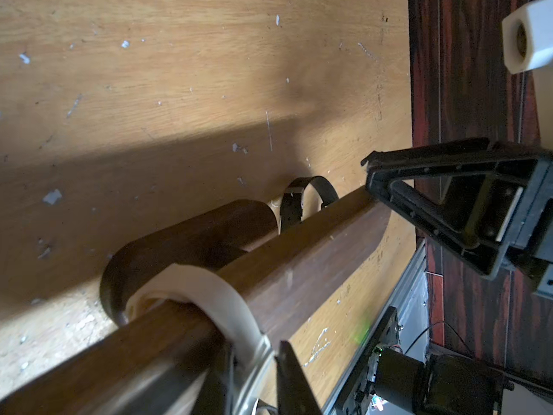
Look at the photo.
Question: If the arm drove the camera straight at either of the pale rubber strap at [187, 284] or the black strap at [292, 195] at the same speed, which would leave more time to stop before impact?
Answer: The black strap

Question: Would it be incorrect to say the black strap at [292, 195] sits farther from the lens than the pale rubber strap at [187, 284]?
Answer: No

Question: If you push the pale rubber strap at [187, 284] toward the centre of the photo, on which side of it are you, right or left?
Answer: Left

Question: If a text caption were centered exactly between the pale rubber strap at [187, 284] and the black strap at [292, 195], on which side of the caption would the pale rubber strap at [187, 284] be: left or right?
Answer: Left

Question: Sweeping a ruler's edge bottom-to-top across the picture, which object does it meet first, the pale rubber strap at [187, 284] or the black strap at [292, 195]?
Answer: The pale rubber strap

